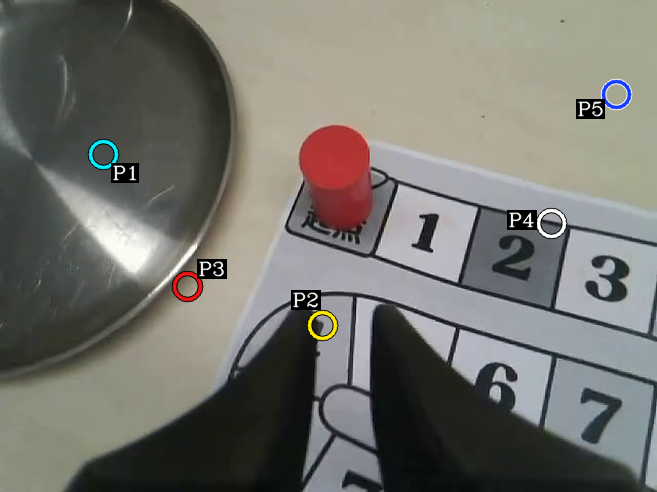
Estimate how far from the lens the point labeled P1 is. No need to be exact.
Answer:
About 312 mm
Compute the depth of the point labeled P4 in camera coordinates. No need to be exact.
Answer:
About 271 mm
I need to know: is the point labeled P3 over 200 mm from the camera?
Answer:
Yes
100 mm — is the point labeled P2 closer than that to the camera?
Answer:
No
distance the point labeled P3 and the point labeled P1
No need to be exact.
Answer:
About 103 mm
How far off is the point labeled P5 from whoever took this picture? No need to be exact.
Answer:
About 294 mm
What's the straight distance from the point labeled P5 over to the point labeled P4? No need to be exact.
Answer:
About 91 mm
